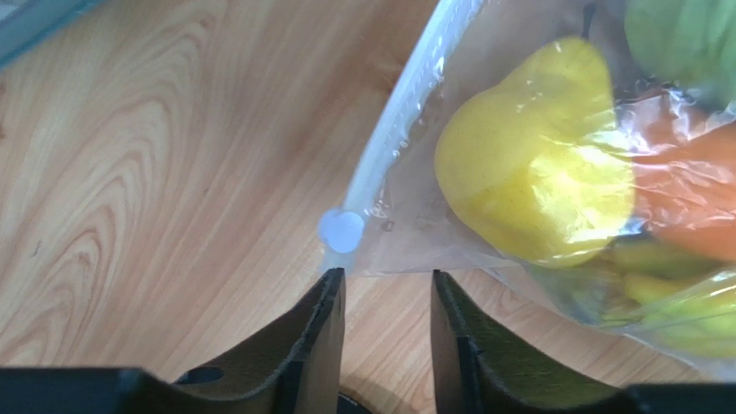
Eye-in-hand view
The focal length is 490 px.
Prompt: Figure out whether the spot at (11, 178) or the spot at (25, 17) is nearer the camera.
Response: spot at (25, 17)

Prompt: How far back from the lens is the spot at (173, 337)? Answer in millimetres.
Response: 293

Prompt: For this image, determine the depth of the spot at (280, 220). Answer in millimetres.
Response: 263

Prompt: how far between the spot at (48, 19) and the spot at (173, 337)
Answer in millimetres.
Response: 183

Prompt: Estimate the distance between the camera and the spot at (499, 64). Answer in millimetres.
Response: 223

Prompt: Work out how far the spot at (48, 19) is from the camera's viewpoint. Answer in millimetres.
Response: 178

